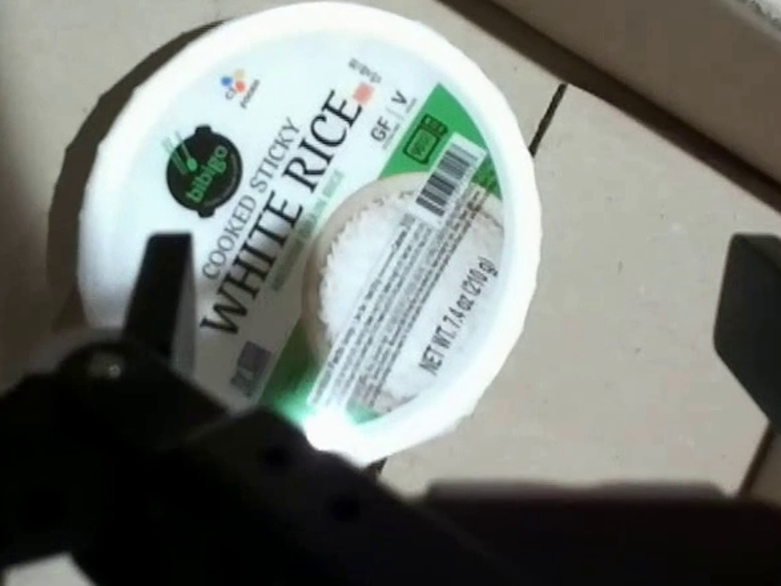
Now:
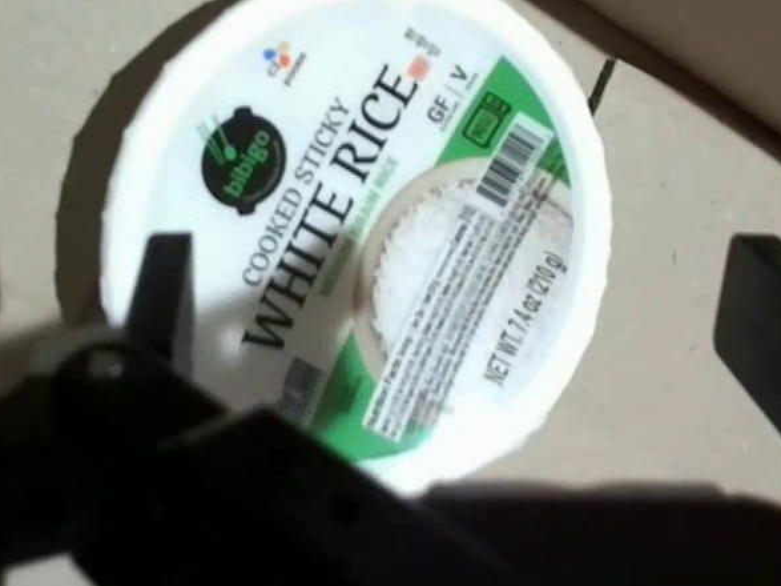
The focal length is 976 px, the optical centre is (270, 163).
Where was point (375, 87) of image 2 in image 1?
[323, 109]
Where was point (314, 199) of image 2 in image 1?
[267, 205]
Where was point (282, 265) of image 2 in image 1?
[238, 262]
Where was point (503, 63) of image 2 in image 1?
[440, 90]
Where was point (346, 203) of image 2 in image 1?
[296, 209]
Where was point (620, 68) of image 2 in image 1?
[571, 92]
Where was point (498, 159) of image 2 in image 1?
[436, 174]
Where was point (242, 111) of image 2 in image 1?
[203, 129]
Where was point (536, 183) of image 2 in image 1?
[471, 196]
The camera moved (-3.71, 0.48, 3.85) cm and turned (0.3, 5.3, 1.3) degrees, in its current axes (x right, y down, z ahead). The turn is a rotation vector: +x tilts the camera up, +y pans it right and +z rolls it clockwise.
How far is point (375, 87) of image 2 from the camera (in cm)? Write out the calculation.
In image 1: (323, 109)
Lens distortion: small
Corrected for the turn = (323, 109) rotated by (-0.3, -5.3, -1.3) degrees = (231, 114)
Disparity in x = 231 − 375 = -144 px
Pixels from centre = 231 − 270 = -39 px
Depth = (focal length × move right − pixels from centre × move ahead) ÷ disparity = (976 × (-3.71) − (-39) × 3.85) ÷ (-144) = (-3620.96 − (-150.15)) ÷ (-144) = -3470.81 ÷ (-144) = 24.1 cm
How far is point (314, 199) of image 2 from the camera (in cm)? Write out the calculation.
In image 1: (267, 205)
Lens distortion: small
Corrected for the turn = (267, 205) rotated by (-0.3, -5.3, -1.3) degrees = (177, 211)
Disparity in x = 177 − 314 = -137 px
Pixels from centre = 177 − 270 = -93 px
Depth = (focal length × move right − pixels from centre × move ahead) ÷ disparity = (976 × (-3.71) − (-93) × 3.85) ÷ (-137) = (-3620.96 − (-358.05)) ÷ (-137) = -3262.91 ÷ (-137) = 23.8 cm
